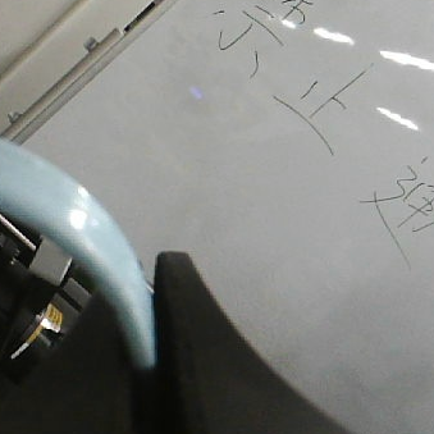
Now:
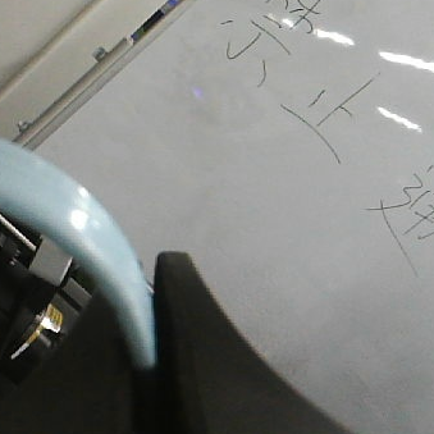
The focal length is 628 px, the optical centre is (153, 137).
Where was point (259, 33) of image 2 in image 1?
[251, 24]
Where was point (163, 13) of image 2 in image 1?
[155, 4]
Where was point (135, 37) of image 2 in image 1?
[127, 29]
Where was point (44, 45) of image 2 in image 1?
[37, 38]
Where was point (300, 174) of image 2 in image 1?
[292, 166]
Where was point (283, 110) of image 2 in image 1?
[276, 101]
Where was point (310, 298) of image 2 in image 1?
[303, 292]
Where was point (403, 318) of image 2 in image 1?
[397, 311]
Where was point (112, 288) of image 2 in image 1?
on the gripper
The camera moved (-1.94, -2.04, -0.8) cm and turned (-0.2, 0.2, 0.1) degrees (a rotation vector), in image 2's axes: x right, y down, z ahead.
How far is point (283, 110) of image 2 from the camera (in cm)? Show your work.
Same point in image 1: (276, 101)
Lens distortion: small
With the camera's turn undone = (276, 101) rotated by (0.2, -0.2, -0.1) degrees = (274, 99)
Disparity in y = 99 − 110 = -11 px
Pixels from centre = 99 − 137 = -38 px
Depth = (focal length × move down − pixels from centre × move ahead) ÷ disparity = (628 × (-2.04) − (-38) × (-0.8)) ÷ (-11) = (-1281.12 − 30.4) ÷ (-11) = -1311.52 ÷ (-11) = 119.2 cm
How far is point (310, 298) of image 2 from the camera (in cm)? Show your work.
Same point in image 1: (303, 292)
Lens distortion: small
With the camera's turn undone = (303, 292) rotated by (0.2, -0.2, -0.1) degrees = (301, 289)
Disparity in x = 301 − 310 = -9 px, too small to triangulate
Estimated depth ≈ 125.5 cm
